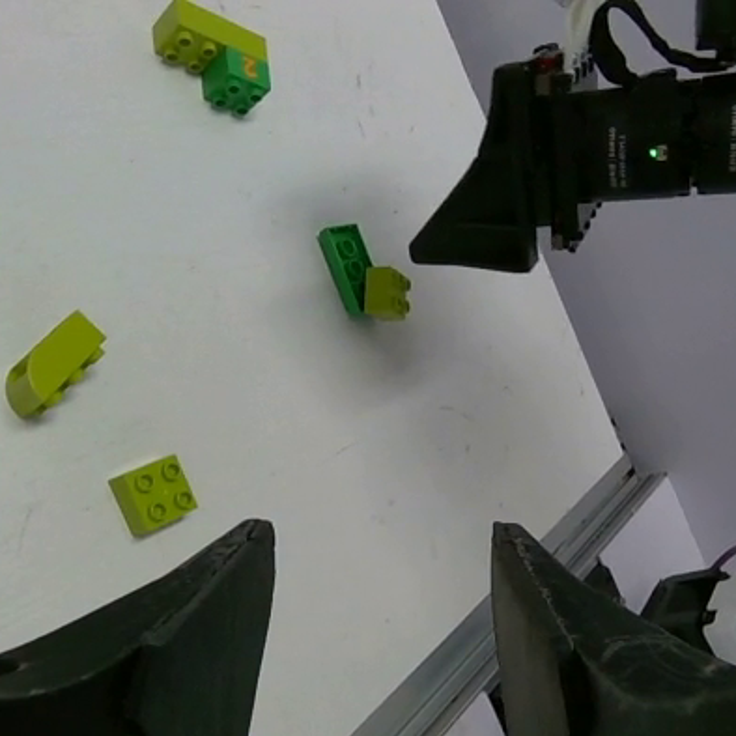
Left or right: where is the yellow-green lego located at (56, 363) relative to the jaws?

Left, as far as I can tell.

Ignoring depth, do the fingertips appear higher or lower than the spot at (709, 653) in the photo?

The fingertips are higher in the photo.

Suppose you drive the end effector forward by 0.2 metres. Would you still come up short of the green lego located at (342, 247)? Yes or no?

Yes

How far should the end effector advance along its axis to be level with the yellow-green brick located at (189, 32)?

Roughly 0.391 metres ahead of the tips.

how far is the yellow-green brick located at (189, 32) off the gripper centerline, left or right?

Estimate: 0.128 metres left.

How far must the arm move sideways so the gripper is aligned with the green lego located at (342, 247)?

0.043 metres left, approximately.

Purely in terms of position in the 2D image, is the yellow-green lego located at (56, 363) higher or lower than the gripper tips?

The yellow-green lego located at (56, 363) is higher in the 2D image.

